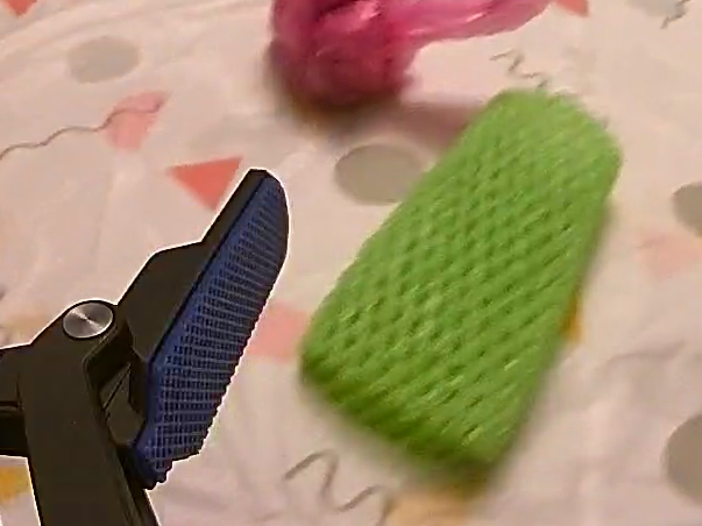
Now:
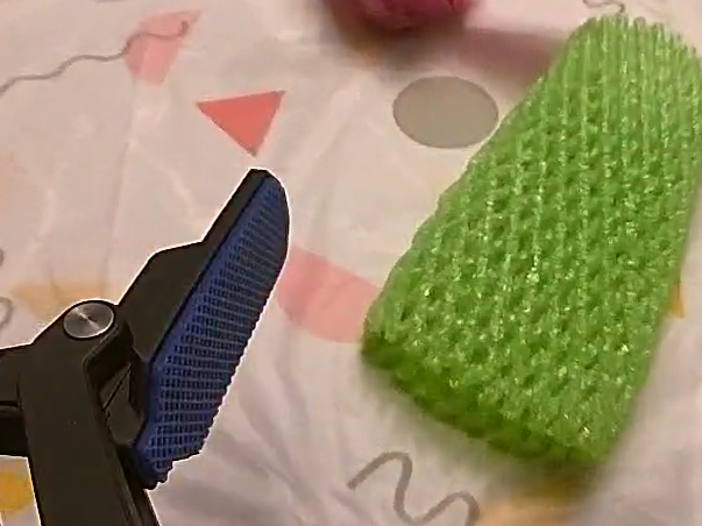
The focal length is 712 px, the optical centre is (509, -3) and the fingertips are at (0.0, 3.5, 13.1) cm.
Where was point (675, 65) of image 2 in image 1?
[572, 129]
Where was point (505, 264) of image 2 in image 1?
[410, 295]
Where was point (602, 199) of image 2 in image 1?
[497, 242]
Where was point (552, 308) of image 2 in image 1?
[448, 329]
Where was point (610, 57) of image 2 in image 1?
[513, 123]
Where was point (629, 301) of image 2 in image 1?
[516, 325]
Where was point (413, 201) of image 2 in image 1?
[347, 249]
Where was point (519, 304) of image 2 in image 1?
[421, 326]
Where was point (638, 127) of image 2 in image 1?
[533, 182]
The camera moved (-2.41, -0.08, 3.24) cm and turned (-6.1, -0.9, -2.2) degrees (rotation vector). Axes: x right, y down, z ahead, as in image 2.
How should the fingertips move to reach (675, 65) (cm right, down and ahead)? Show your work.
Same point in image 1: (572, 129)
Lens distortion: small
Without the rotation = (572, 129) rotated by (6.1, 0.9, 2.2) degrees = (579, 54)
Shift in x = 579 - 675 = -96 px
Pixels from centre = 579 - 509 = 70 px
Depth = (focal length × move right - pixels from centre × move ahead) / shift = (712 × (-2.41) - 70 × 3.24) / (-96) = (-1715.92 - 226.8) / (-96) = -1942.72 / (-96) = 20.2 cm
Right of the camera = (x - centre x) × depth / focal length = (675 - 509) × 20.2 / 712 = 4.7 cm
Down from the camera = (y - centre y) × depth / focal length = (65 - (-3)) × 20.2 / 712 = 1.9 cm
Offset = (right, down, depth) - fingertips = (4.7, 1.9, 20.2) - (0.0, 3.5, 13.1) = (4.7, -1.6, 7.1) cm
Between the fingers? no
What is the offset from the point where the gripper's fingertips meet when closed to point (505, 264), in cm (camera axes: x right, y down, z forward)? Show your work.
Same point in image 1: (410, 295)
Lens distortion: too large to triangulate
Depth by eye ≈ 14.6 cm
Right of the camera ≈ -0.1 cm
Down from the camera ≈ 5.8 cm
Offset = (right, down, depth) - fingertips = (-0.1, 5.8, 14.6) - (0.0, 3.5, 13.1) = (-0.1, 2.3, 1.5) cm
Between the fingers? no
